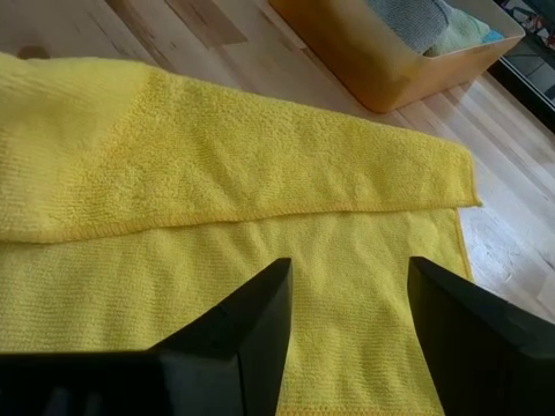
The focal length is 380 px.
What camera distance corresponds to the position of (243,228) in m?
0.213

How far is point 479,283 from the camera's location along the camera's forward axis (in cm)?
25.4

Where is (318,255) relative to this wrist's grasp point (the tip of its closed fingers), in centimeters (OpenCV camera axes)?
(0.2, 0.9, 11.2)

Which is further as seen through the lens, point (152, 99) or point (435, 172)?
point (435, 172)

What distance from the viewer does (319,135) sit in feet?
0.854

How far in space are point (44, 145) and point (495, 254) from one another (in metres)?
0.297

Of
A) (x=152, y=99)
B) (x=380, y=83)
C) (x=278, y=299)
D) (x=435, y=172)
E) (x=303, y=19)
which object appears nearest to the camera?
(x=278, y=299)

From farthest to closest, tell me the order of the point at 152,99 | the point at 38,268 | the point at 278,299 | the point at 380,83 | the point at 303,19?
the point at 303,19
the point at 380,83
the point at 152,99
the point at 38,268
the point at 278,299

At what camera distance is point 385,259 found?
0.235 metres

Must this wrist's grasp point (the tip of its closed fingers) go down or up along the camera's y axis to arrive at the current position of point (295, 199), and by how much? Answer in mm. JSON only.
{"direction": "up", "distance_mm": 24}

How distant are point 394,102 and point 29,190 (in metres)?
0.271

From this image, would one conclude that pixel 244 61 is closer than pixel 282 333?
No

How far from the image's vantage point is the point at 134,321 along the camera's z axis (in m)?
0.169

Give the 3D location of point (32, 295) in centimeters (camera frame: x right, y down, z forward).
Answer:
(-9.9, 3.6, 16.3)

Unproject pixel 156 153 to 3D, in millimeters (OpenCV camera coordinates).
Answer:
(-66, -30, 215)

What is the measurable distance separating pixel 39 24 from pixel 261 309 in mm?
266

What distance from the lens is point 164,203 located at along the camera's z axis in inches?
7.95

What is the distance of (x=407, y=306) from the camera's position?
0.219 m

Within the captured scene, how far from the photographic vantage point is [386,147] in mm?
270

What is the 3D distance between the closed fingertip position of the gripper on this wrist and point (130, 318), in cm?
10.9

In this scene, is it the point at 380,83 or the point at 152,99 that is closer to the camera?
the point at 152,99

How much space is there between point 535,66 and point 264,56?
3.160 meters

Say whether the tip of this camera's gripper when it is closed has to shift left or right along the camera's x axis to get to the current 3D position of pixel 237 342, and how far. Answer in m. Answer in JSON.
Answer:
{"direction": "left", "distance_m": 0.028}

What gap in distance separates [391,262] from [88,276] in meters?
0.168

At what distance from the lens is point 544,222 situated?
1.070 ft

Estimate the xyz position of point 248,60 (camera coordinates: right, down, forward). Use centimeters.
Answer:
(-2.3, -11.8, 30.5)

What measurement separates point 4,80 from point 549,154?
19.41 inches
